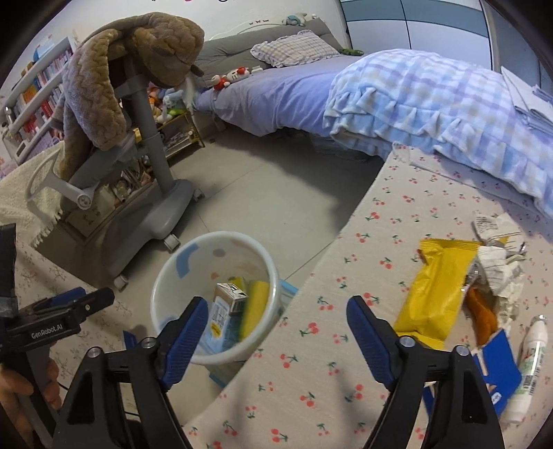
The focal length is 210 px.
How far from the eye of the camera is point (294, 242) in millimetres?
662

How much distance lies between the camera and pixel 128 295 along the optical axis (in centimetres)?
71.0

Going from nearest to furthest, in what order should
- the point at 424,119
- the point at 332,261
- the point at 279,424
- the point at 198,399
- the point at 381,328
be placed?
the point at 381,328 < the point at 279,424 < the point at 332,261 < the point at 424,119 < the point at 198,399

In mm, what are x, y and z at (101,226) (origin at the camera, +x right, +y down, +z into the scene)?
(-1303, -121, 1169)

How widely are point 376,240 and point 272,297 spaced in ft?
0.446

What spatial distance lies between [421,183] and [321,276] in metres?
0.215

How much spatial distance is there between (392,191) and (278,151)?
0.898 m

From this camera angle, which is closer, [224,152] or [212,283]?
[212,283]

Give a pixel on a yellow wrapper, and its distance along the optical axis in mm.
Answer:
[437,287], 151 mm

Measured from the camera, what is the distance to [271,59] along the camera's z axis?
1113mm

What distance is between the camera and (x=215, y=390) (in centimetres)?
43.4

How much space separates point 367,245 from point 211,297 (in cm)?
29.7

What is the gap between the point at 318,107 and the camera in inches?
21.30

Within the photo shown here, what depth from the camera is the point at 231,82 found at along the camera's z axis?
3.124 feet

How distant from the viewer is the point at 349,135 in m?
0.473

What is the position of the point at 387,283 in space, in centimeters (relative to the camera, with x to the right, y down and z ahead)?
(11.1, 4.1, 19.5)

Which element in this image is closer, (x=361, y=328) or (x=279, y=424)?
(x=361, y=328)

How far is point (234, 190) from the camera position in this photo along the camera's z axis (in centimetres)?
92.6
